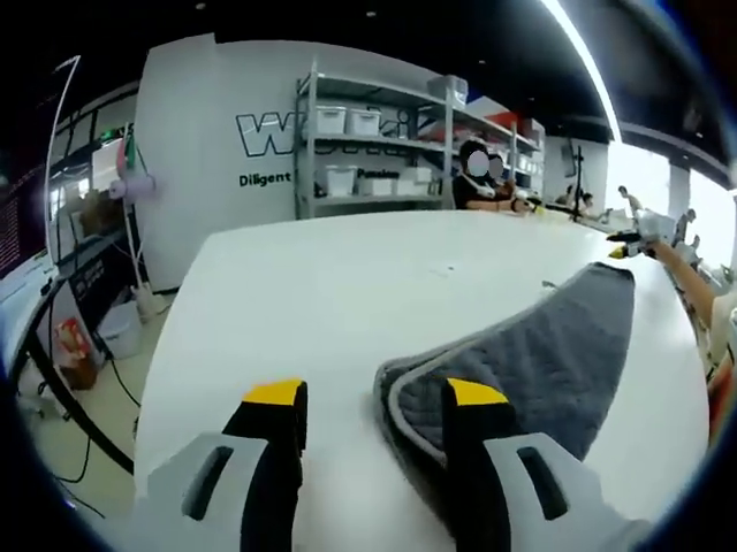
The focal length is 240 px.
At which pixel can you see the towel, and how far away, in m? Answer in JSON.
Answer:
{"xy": [542, 357], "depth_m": 0.194}

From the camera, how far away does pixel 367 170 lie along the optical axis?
2.665 meters

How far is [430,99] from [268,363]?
9.113 ft

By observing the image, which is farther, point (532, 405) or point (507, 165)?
point (507, 165)

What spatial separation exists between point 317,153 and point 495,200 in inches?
71.57

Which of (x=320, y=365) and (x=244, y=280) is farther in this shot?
(x=244, y=280)

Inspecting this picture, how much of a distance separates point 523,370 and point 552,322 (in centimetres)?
11.7

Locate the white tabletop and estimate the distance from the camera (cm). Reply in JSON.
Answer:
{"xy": [334, 300], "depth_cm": 32.9}

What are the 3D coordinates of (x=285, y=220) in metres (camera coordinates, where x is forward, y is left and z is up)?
(2.395, 0.919, 0.576)

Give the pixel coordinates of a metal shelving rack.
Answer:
(380,144)

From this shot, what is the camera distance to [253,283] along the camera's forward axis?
0.371 metres

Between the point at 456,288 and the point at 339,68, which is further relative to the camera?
the point at 339,68

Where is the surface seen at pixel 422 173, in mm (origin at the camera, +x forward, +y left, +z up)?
(2374, -513, 1074)

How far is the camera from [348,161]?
98.83 inches

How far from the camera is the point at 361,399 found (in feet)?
0.589

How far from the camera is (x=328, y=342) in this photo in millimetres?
247

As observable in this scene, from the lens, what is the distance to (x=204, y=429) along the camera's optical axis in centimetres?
12.7

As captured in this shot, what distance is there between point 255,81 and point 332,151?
1200mm

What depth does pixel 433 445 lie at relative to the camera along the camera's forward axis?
118mm

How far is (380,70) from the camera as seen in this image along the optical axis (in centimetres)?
220.2
